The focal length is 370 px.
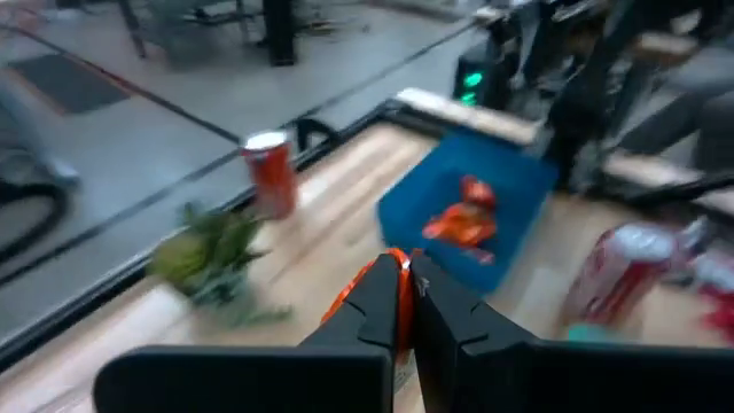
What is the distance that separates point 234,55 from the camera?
11.680 ft

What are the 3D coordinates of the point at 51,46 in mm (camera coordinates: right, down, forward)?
(-3110, -1594, 3596)

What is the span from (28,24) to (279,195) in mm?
5190

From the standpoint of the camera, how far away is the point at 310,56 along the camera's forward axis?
354.4cm

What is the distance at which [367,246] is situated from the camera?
0.53 metres

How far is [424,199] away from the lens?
0.61 metres

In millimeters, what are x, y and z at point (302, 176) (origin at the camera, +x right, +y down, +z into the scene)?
(-119, -59, 657)

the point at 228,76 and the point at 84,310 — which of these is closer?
the point at 84,310

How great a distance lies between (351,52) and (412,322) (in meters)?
3.91

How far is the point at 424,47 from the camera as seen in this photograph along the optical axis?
378.9cm

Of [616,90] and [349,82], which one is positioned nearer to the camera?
[616,90]

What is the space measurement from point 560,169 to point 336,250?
0.40m

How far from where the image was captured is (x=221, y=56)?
3523mm

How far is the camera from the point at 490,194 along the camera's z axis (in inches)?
23.20

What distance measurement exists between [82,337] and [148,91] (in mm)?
3060

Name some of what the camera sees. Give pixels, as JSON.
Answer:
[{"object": "bright red-orange packet", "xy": [405, 308]}]

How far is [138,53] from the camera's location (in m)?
3.53

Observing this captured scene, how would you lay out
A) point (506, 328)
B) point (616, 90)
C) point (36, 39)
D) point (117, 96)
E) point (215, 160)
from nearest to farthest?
point (506, 328) < point (616, 90) < point (215, 160) < point (117, 96) < point (36, 39)
